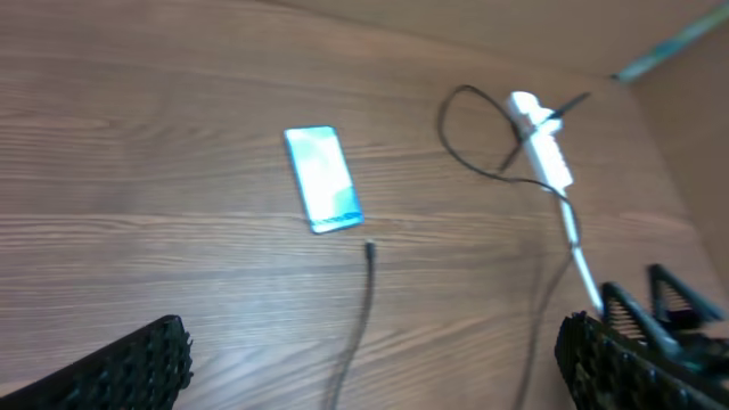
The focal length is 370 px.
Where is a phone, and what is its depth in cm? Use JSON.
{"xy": [317, 157], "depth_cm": 52.6}
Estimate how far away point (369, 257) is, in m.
0.508
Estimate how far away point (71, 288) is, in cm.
37.1
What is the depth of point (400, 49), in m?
0.689
